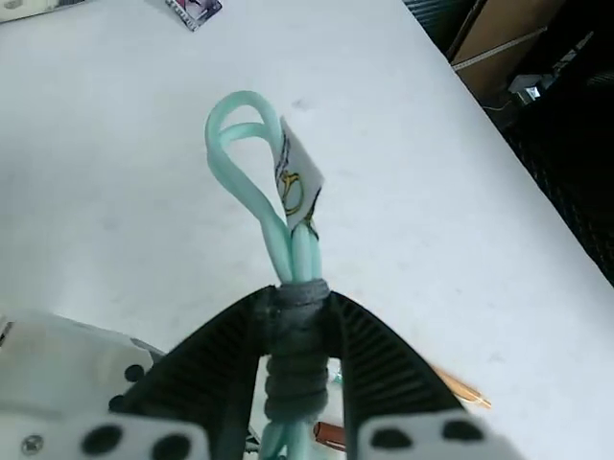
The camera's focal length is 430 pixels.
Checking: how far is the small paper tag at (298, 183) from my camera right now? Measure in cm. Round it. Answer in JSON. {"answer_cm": 13}
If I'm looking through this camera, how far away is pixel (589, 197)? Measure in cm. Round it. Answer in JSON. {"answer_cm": 59}
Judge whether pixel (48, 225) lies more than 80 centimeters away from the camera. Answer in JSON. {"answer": false}
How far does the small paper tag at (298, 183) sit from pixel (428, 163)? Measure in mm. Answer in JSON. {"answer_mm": 350}
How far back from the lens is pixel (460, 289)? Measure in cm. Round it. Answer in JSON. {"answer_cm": 41}
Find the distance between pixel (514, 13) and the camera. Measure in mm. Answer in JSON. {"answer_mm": 1073}
